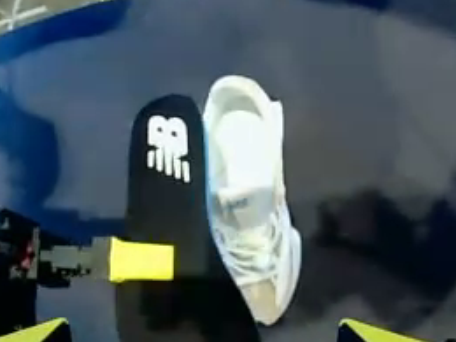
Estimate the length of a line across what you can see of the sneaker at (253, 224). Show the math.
Real size ≈ 27.4 cm
Opposite edges: (233, 76), (267, 325)
Apparent size = √((267 - 233)² + (325 - 76)²) = 251 px
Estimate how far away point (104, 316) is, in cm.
50.4
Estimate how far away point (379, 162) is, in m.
0.44
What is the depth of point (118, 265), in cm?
21.6
